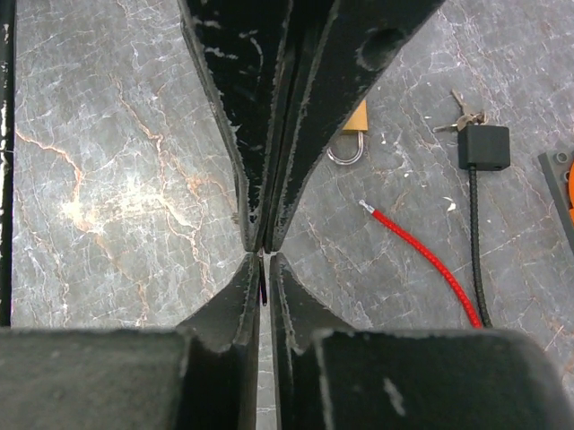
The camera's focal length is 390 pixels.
Along the camera's viewing axis, the spot at pixel <304, 86> is 7.8cm out.
The spot at pixel <312, 195> sits 29.7cm from the camera.
Of the pair the spot at pixel <199, 35> and the spot at pixel <54, 176>, the one farther out is the spot at pixel <54, 176>.
Seen from the camera, the spot at pixel <352, 243> lies further off than the spot at pixel <272, 328> by about 21.3cm.
The real-world distance between the spot at pixel <272, 328> and the spot at pixel <39, 35> is approximately 34.9cm.
